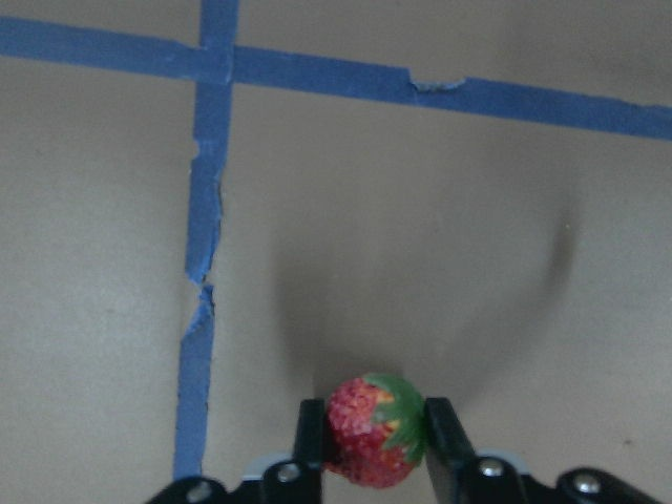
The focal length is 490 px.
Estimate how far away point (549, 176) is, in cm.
14.8
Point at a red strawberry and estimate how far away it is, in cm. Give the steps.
Position in the image: (374, 410)
Opposite edges: (330, 428), (424, 432)
Size in the image = sqrt((424 - 330)^2 + (432 - 428)^2) = 94 px
Actual size ≈ 2.6 cm
Distance from the camera = focal length * actual size / size in the image = 490 * 2.6 / 94 = 13.6 cm
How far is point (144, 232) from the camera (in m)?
0.142
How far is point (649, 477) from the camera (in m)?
0.175
